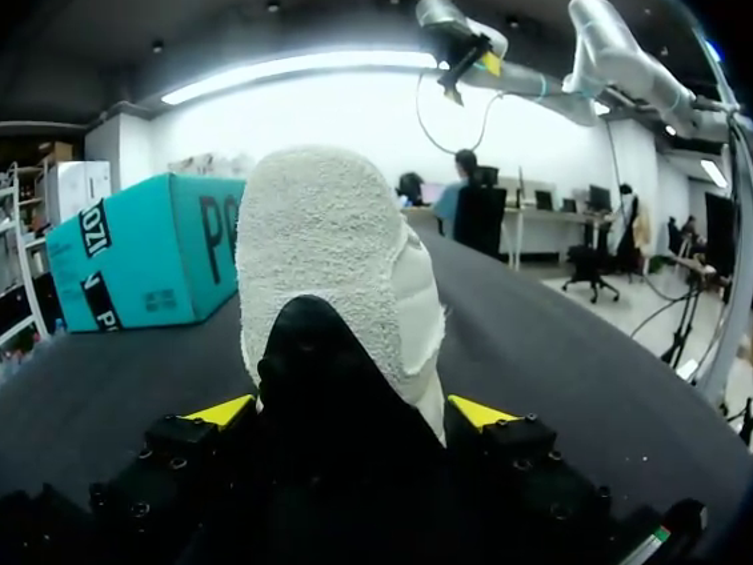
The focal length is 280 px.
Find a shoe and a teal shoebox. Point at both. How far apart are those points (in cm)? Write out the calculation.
Shoe: pixel (325, 244), depth ~ 7.7 cm
Teal shoebox: pixel (145, 249), depth ~ 22.5 cm
Gap in the image plane ~ 20.5 cm
Depth gap = 22.5 - 7.7 = 14.8 cm
Total distance = sqrt(gap in the image plane**2 + depth gap**2) = sqrt(20.5**2 + 14.8**2) = 25.3 cm
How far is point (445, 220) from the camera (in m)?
2.160
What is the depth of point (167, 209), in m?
0.212
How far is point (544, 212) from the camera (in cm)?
261.4
